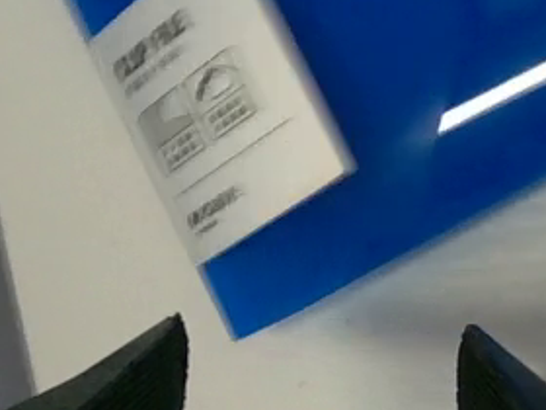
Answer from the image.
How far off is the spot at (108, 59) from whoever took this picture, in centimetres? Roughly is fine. It's about 22 centimetres away.
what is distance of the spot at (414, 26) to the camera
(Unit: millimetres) Maybe 182 millimetres.
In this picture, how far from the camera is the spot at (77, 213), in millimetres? I'd estimate 251 millimetres.
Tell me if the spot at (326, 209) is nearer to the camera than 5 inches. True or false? False.
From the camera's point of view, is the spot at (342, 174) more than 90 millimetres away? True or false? True.
